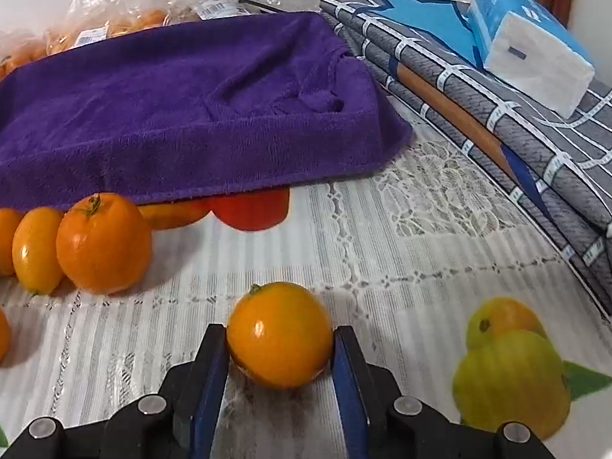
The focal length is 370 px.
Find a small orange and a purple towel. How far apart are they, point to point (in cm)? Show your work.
Small orange: pixel (277, 331), depth ≈ 10.1 cm
Purple towel: pixel (244, 103), depth ≈ 23.1 cm
Gap in the image plane ≈ 11.8 cm
Depth gap = 23.1 − 10.1 = 13.0 cm
Total distance = √(gap in the image plane² + depth gap²) = √(11.8² + 13.0²) = 17.6 cm
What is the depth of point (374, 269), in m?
0.151
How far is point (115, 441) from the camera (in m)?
0.061
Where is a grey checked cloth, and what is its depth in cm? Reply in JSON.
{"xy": [573, 179], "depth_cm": 12.8}
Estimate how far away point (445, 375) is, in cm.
11.7
